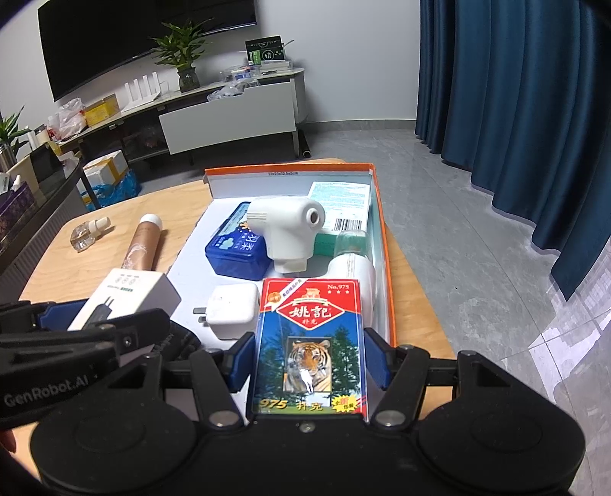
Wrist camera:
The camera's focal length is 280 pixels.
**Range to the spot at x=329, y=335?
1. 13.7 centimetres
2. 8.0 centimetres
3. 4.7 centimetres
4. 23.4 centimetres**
1

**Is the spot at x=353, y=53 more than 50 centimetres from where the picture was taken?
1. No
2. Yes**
2

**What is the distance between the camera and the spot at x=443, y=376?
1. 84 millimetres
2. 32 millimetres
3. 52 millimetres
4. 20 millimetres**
1

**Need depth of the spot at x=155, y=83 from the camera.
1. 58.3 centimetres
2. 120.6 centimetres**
2

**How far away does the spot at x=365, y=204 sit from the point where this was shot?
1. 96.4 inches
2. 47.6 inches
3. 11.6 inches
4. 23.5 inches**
3

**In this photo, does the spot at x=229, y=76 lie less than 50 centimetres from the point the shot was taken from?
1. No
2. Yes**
1

